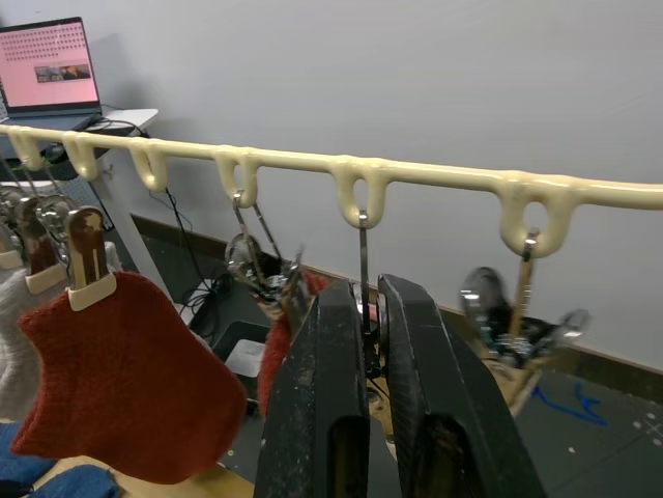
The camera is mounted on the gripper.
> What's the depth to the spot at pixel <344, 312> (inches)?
3 inches
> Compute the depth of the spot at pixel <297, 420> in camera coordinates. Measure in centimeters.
6 centimeters
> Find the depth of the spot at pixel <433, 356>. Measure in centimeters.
7 centimeters
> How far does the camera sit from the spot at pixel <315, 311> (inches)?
3 inches
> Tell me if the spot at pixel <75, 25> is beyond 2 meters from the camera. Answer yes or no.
no
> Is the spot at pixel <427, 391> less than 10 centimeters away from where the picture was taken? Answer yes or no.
yes
